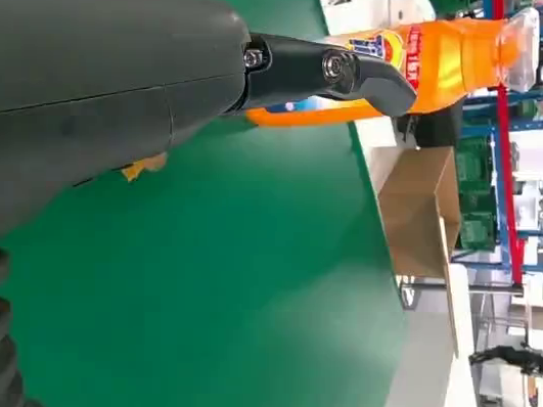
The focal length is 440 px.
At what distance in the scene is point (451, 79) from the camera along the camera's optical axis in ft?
1.25

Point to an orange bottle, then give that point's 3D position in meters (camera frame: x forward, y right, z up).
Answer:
(438, 60), at (0.377, 0.146, 0.125)

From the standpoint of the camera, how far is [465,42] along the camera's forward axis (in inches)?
14.70

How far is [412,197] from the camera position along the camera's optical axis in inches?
32.86

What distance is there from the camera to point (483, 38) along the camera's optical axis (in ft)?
1.22

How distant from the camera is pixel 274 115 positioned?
18.63 inches
